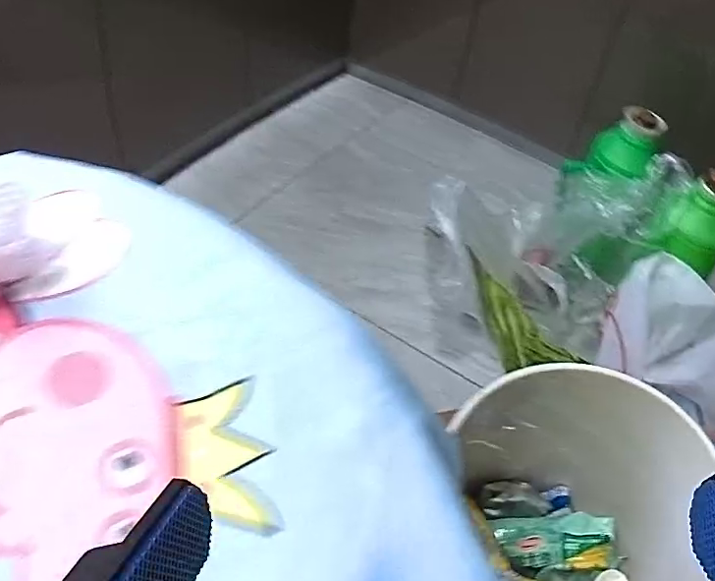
distance from camera to the spot at (531,522)	16.4 inches.
the spot at (469,214) distance from the spot at (61,426)	28.8 inches.
distance between the spot at (284,222) and the spot at (302,5)	19.6 inches.
the spot at (284,222) or the spot at (469,214) nearer camera	The spot at (469,214).
measured distance the spot at (531,522) to the spot at (364,87)	49.7 inches.
foreground pick, the spot at (302,5) vs the spot at (213,353)	The spot at (213,353).
